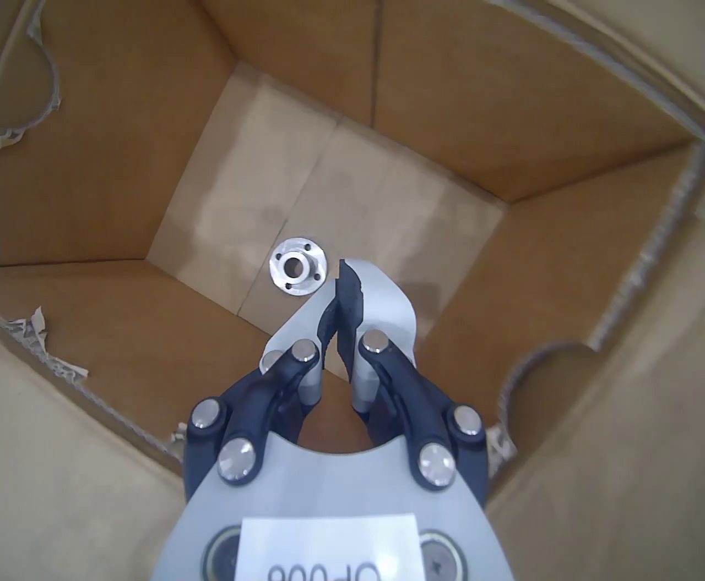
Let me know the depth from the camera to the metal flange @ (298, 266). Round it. I'd say 26 cm.
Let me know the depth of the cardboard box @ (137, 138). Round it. I'd say 20 cm.
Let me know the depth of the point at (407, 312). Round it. I'd say 10 cm.
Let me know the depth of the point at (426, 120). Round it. I'd say 18 cm.
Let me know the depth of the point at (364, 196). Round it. I'd say 25 cm.
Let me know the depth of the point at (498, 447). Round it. I'd say 11 cm.
